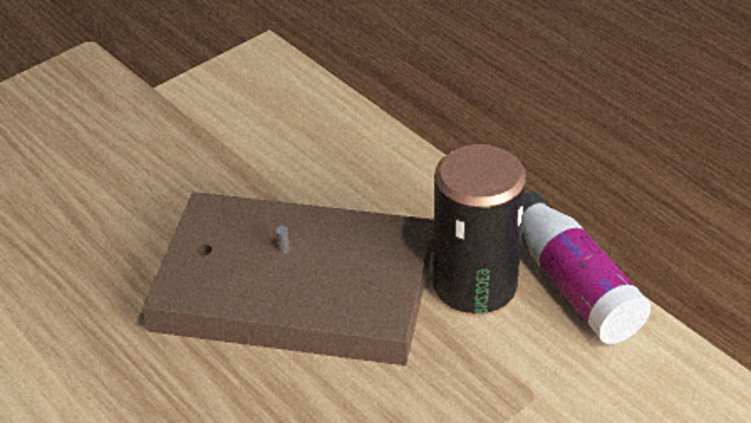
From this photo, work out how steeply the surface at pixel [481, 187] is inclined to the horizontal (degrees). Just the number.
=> 0
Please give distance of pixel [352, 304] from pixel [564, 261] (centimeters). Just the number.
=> 16.4
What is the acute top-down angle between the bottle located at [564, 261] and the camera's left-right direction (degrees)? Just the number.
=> 63
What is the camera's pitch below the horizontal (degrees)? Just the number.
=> 43
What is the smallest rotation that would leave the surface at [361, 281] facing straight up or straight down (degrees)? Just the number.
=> 0
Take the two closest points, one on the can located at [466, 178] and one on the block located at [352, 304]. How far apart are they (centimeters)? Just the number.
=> 0.6
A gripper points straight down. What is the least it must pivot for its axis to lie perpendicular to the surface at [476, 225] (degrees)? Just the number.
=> 90
